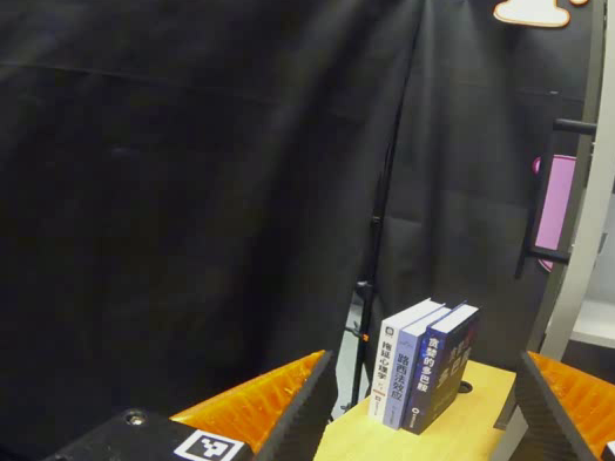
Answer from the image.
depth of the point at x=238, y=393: 0.116 m
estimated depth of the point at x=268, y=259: 0.646 m
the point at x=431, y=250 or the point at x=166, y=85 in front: the point at x=166, y=85
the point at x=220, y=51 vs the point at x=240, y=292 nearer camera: the point at x=220, y=51
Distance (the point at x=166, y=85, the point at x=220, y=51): 0.097 m
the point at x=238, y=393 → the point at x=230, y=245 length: 0.479 m
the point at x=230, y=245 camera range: 0.585 m
